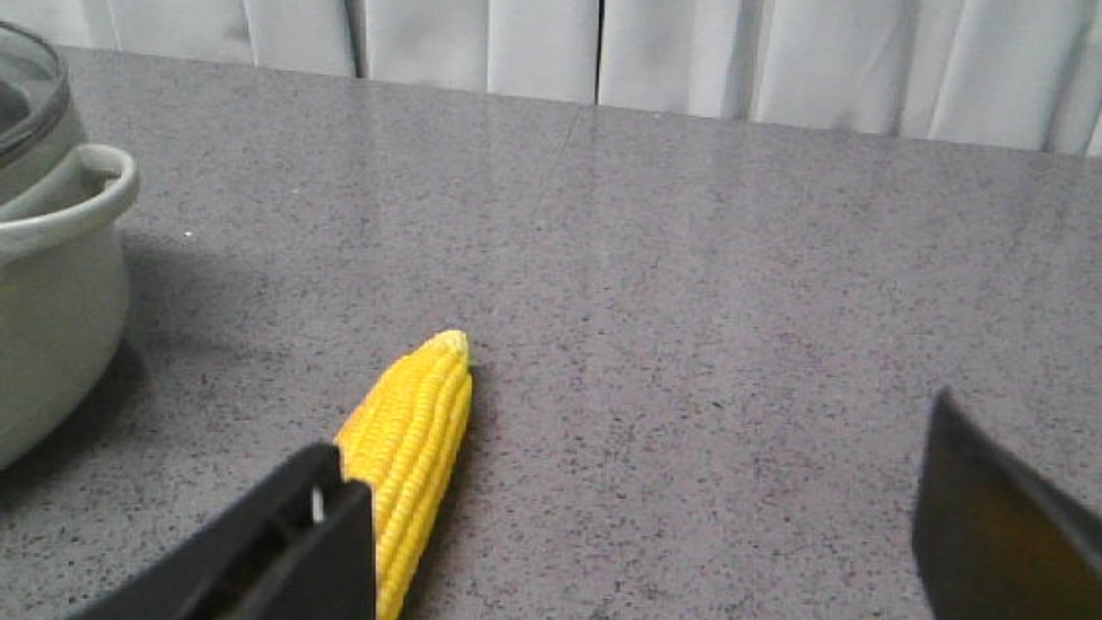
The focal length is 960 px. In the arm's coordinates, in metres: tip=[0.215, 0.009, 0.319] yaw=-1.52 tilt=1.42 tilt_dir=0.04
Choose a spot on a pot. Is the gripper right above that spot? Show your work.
Pot: pixel (67, 186)
Where the gripper would land: below the picture
Error right in the picture ≈ -0.215 m
Error up in the picture ≈ 0.252 m
Picture right, in the arm's axes = (cos(yaw), sin(yaw)) = (cos(-1.52), sin(-1.52)) = (0.051, -0.999)
Picture up, in the arm's axes = (-sin(yaw), cos(yaw)) = (0.999, 0.051)
Move = error right × picture right + error up × picture up = -0.215 × (0.051, -0.999) + 0.252 × (0.999, 0.051) = (0.241, 0.228) m
Target = tip + move = (0.215, 0.009) + (0.241, 0.228) = (0.456, 0.237) m
Length of the move = √(0.241² + 0.228²) = 0.332 m
Lined up (within 0.02 m)? 0.332 ≥ 0.02, so no
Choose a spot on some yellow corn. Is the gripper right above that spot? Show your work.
Yellow corn: pixel (398, 441)
Where the gripper would land: below the picture
Error right in the picture ≈ -0.084 m
Error up in the picture ≈ 0.198 m
Picture right, in the arm's axes = (cos(yaw), sin(yaw)) = (cos(-1.52), sin(-1.52)) = (0.051, -0.999)
Picture up, in the arm's axes = (-sin(yaw), cos(yaw)) = (0.999, 0.051)
Move = error right × picture right + error up × picture up = -0.084 × (0.051, -0.999) + 0.198 × (0.999, 0.051) = (0.194, 0.094) m
Target = tip + move = (0.215, 0.009) + (0.194, 0.094) = (0.409, 0.103) m
Length of the move = √(0.194² + 0.094²) = 0.216 m
Lined up (within 0.02 m)? 0.216 ≥ 0.02, so no
